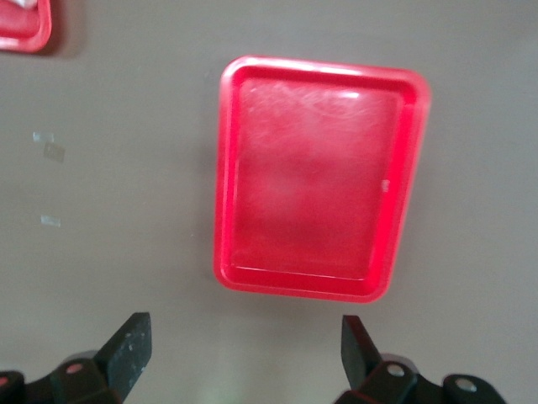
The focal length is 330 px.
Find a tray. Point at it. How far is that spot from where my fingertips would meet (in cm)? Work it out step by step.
Where the fingertips would meet: at (249, 321), depth ≈ 16.4 cm
Tray: at (320, 138), depth ≈ 45.8 cm
Ahead = object depth − fingertip depth = 45.8 − 16.4 = 29.4 cm
Right of the fingertips ≈ 8.1 cm
Down from the fingertips ≈ -15.1 cm
Total distance = √(ahead² + right² + down²) = √(29.4² + 8.1² + (-15.1)²) = 34.0 cm
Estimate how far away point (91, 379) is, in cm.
10.2
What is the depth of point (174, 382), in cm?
60.2
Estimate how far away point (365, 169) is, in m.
0.47
